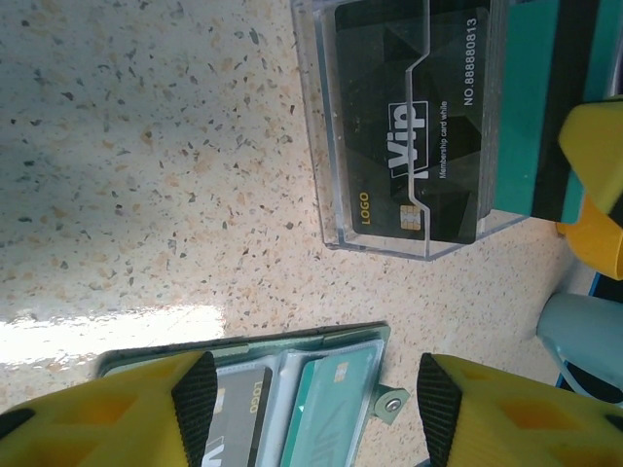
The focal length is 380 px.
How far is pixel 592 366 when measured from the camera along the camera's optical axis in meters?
0.375

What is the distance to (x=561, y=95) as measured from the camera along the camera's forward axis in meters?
0.143

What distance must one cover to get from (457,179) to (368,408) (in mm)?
154

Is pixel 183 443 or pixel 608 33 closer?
pixel 183 443

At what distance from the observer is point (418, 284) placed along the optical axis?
9.52 inches

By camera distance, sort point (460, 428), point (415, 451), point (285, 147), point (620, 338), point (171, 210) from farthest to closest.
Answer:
point (620, 338) → point (415, 451) → point (285, 147) → point (171, 210) → point (460, 428)

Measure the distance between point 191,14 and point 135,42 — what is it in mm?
20

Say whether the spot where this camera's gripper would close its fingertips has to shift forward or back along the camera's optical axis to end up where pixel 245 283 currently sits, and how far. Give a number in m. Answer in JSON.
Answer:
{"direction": "forward", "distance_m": 0.066}

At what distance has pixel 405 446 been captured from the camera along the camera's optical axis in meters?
0.293

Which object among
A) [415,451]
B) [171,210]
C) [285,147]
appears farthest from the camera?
[415,451]

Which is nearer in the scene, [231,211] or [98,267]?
[98,267]

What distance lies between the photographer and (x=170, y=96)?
0.122 metres

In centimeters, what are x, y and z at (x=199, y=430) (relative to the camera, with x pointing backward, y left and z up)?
(-8.2, 2.5, -4.3)

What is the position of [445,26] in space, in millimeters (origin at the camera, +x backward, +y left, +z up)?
(-125, -45, 69)

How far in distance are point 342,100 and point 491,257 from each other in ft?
0.679

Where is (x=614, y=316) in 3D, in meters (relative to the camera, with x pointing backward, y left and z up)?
(-0.370, -0.299, -0.083)

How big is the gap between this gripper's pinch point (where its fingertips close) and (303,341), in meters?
0.093

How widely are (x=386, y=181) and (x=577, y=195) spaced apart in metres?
0.078

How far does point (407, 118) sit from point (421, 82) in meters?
0.014

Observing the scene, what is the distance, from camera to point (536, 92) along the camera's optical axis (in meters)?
0.146

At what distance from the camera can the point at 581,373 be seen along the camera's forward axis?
425 mm

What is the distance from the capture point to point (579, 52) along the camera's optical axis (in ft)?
0.441

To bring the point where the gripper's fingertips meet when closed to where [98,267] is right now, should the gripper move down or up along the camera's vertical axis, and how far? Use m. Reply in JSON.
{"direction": "up", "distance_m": 0.023}

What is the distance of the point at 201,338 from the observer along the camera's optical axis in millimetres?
152

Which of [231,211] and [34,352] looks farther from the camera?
[231,211]

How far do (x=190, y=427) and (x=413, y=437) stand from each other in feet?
0.895

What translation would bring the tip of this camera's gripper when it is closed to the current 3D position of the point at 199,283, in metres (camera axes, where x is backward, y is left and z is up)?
(-0.052, 0.044, 0.015)
